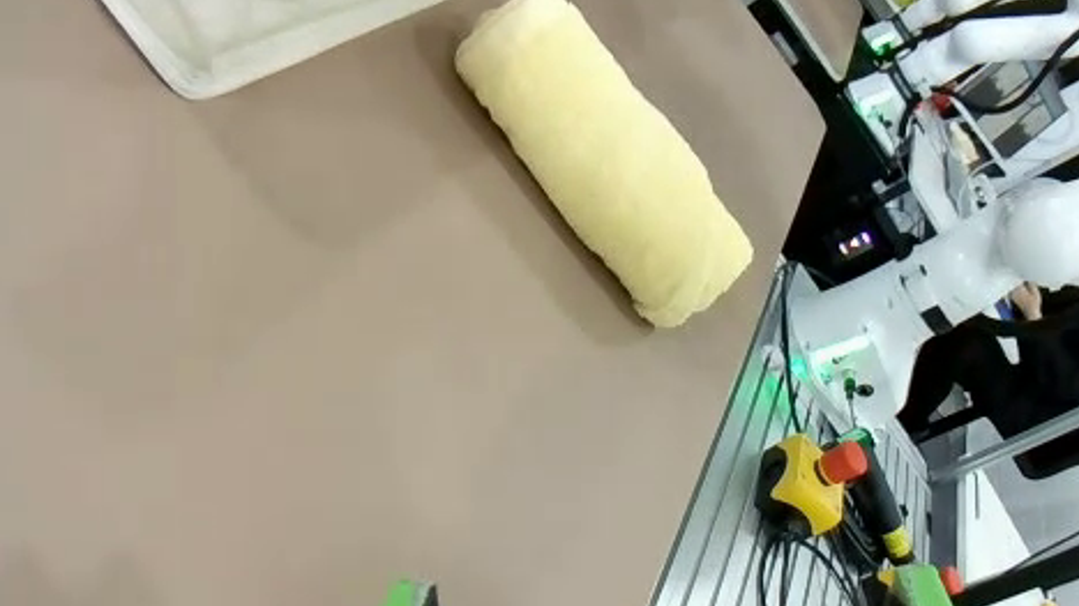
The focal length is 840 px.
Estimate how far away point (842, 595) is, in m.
0.871
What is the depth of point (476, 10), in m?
0.514
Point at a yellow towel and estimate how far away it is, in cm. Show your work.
Location: (616, 169)
Edge pixels: (495, 10), (713, 295)
Span in pixels = √((713 − 495)² + (295 − 10)²) = 359 px
True span ≈ 20.8 cm
Distance from the camera = focal length × true span ÷ span in pixels = 840 × 20.8 ÷ 359 = 48.7 cm
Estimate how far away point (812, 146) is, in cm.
98.8
